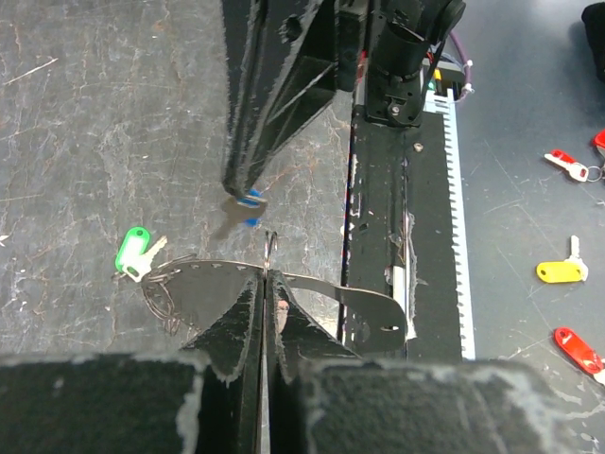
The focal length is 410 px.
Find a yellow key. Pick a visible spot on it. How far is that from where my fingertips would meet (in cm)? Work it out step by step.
Where the fingertips would meet: pixel (264, 279), depth ≈ 14.9 cm
Yellow key: pixel (554, 271), depth ≈ 42.3 cm
Ahead = object depth - fingertip depth = 42.3 - 14.9 = 27.4 cm
Right of the fingertips ≈ 29.9 cm
Down from the fingertips ≈ 2.7 cm
Straight-line distance = √(ahead² + right² + down²) = √(27.4² + 29.9² + 2.7²) = 40.6 cm
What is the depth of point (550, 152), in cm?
49.9
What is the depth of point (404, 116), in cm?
49.4
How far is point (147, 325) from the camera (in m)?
0.367
